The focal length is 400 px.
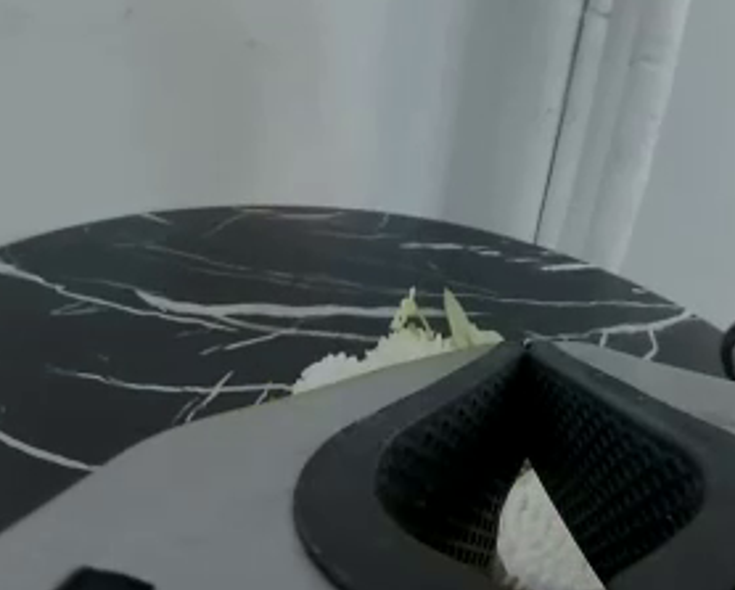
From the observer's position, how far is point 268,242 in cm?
47.0

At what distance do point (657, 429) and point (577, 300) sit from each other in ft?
1.226

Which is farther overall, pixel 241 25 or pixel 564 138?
pixel 564 138

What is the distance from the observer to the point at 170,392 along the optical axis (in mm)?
284

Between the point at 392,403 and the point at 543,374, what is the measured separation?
41mm

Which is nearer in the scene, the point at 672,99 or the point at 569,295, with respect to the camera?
the point at 569,295

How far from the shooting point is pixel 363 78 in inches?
25.27

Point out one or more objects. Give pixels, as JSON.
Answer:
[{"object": "white ribbed lid", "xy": [538, 554]}]

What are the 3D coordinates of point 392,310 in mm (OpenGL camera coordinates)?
(22, -15, -380)

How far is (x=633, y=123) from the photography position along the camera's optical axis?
51.6 centimetres

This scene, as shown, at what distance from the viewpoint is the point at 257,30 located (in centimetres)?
47.2

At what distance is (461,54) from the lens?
2.647ft

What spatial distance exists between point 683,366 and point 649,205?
590 millimetres

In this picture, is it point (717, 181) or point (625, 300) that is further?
point (717, 181)

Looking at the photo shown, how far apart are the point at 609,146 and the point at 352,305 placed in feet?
1.728

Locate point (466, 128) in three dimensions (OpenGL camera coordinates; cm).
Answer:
(22.6, 39.6, -89.2)

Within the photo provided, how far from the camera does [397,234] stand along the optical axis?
20.25 inches

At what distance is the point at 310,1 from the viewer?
49.5 cm
